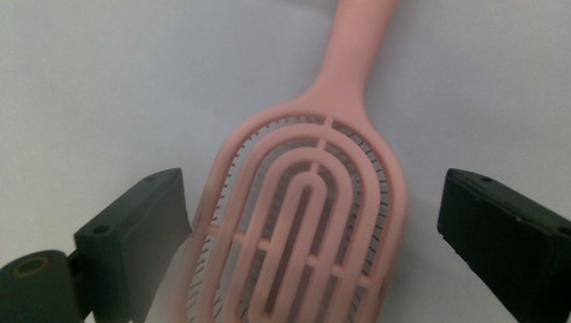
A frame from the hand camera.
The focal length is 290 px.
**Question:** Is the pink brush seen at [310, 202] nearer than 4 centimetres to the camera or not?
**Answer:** no

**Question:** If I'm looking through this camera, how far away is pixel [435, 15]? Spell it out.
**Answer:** fourteen centimetres

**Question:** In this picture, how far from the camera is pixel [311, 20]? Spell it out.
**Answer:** fifteen centimetres

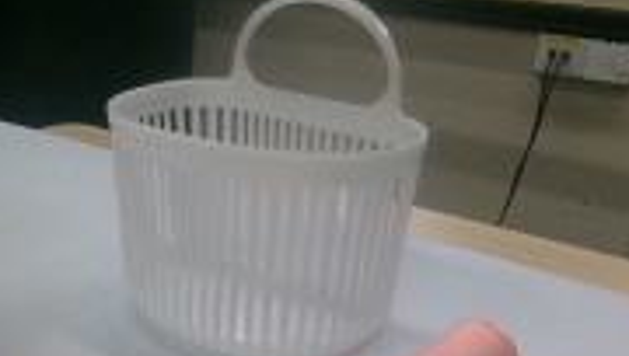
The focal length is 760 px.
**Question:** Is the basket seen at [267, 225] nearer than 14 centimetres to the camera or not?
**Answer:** no

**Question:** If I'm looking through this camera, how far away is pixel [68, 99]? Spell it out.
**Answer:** one hundred fifty-four centimetres

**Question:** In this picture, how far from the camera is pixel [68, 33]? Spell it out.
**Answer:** one hundred fifty centimetres

